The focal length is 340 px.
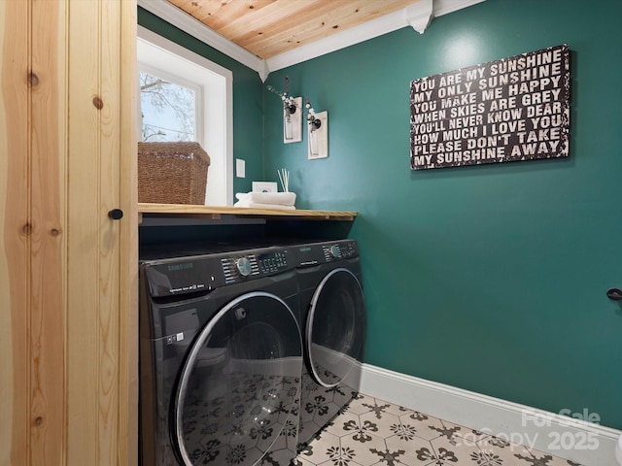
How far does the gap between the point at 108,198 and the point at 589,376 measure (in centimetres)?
205

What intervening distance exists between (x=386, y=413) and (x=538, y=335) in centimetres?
90

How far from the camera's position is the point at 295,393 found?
1391mm

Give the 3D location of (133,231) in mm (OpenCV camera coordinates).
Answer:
(-492, -4, 936)

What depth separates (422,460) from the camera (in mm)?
1529

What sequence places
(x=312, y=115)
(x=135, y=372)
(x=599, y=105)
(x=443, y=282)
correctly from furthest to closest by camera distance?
1. (x=312, y=115)
2. (x=443, y=282)
3. (x=599, y=105)
4. (x=135, y=372)

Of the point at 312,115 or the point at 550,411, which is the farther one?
the point at 312,115

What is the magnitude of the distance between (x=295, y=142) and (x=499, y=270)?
1504 mm

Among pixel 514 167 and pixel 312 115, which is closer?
pixel 514 167

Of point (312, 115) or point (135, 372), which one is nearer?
point (135, 372)

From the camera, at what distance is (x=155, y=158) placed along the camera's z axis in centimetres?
127

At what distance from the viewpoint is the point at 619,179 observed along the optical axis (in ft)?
4.75

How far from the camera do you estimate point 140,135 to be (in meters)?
1.90

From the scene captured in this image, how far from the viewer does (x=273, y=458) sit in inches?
51.9

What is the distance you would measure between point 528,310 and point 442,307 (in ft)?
1.32

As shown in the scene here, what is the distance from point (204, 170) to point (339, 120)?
1.10m

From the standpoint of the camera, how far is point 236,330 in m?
1.11

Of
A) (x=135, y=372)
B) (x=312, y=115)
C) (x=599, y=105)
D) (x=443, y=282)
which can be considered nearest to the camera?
(x=135, y=372)

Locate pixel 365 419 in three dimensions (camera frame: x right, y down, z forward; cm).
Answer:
(30, 102, 184)

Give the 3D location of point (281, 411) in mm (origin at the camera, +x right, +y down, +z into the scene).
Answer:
(-117, 701, 1325)

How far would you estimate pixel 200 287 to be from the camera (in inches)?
41.1

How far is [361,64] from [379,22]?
0.79 feet

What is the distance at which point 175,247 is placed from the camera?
1.54 meters
